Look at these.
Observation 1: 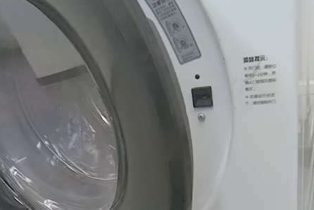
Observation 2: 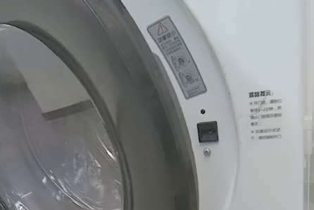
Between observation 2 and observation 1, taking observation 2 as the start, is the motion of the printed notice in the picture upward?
yes

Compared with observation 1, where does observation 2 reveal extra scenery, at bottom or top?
top

